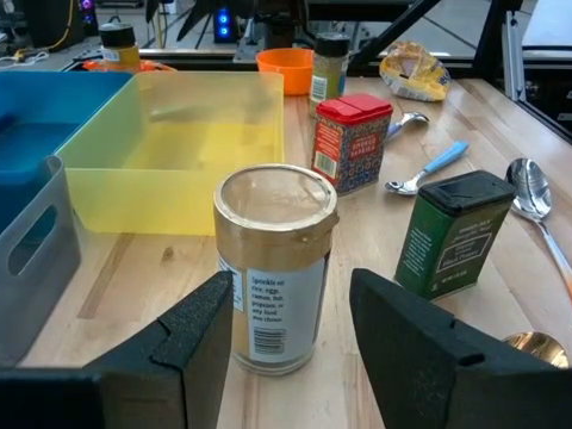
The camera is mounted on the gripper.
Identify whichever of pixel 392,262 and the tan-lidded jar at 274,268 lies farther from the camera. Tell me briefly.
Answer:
pixel 392,262
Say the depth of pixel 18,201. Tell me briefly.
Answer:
283 millimetres.
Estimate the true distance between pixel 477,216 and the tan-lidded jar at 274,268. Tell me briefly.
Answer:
Just about 143 millimetres.
